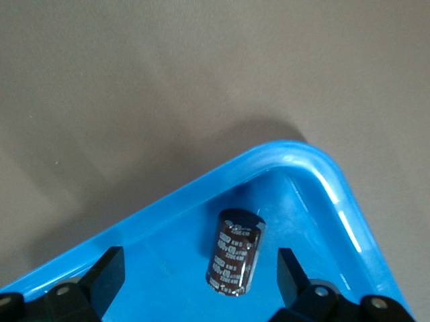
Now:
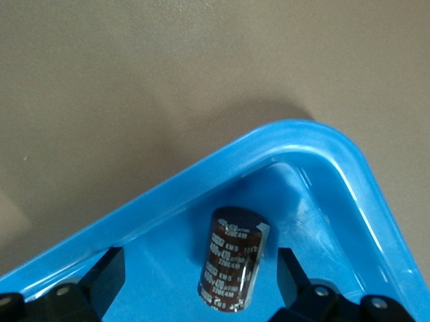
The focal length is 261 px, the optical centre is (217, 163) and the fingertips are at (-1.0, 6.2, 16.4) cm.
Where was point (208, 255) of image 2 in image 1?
[216, 250]
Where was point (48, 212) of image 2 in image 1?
[75, 209]
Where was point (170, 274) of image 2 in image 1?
[182, 265]
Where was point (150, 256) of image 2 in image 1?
[164, 250]
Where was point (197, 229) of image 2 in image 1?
[205, 227]
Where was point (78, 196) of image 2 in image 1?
[101, 195]
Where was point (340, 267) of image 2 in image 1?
[325, 260]
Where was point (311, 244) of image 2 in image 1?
[300, 240]
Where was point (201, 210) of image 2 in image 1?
[209, 211]
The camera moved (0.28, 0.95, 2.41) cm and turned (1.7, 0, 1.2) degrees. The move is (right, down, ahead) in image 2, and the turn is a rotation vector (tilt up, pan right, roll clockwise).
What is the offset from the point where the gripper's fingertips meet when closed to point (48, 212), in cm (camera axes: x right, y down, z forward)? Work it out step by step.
Match in image 1: (75, 209)
Lens distortion: small
Without the rotation = (75, 209) rotated by (-1.7, 0, -1.2) degrees = (75, 220)
Shift in x = 75 - 48 = 27 px
Pixels from centre = 75 - 217 = -142 px
Depth = (focal length × move right - pixels from centre × move ahead) / shift = (261 × 0.28 - (-142) × 2.41) / 27 = (73.08 - (-342.22)) / 27 = 415.3 / 27 = 15.4 cm
Right of the camera = (x - centre x) × depth / focal length = (48 - 217) × 15.4 / 261 = -10.0 cm
Down from the camera = (y - centre y) × depth / focal length = (212 - 163) × 15.4 / 261 = 2.9 cm
From the fingertips = (right, down, depth) - fingertips = (-10.0, 2.9, 15.4) - (-1.0, 6.2, 16.4) = (-9.0, -3.3, -1.0) cm
Would closing now pinch that exact spot? no
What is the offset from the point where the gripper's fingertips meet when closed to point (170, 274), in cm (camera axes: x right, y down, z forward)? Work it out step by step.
Match in image 1: (182, 265)
Lens distortion: small, but the parallax is too slight for a reliable depth
Depth ≈ 16.2 cm
Right of the camera = (x - centre x) × depth / focal length = (170 - 217) × 16.2 / 261 = -2.9 cm
Down from the camera = (y - centre y) × depth / focal length = (274 - 163) × 16.2 / 261 = 6.9 cm
From the fingertips = (right, down, depth) - fingertips = (-2.9, 6.9, 16.2) - (-1.0, 6.2, 16.4) = (-1.9, 0.7, -0.2) cm
Would closing now pinch that exact spot? yes
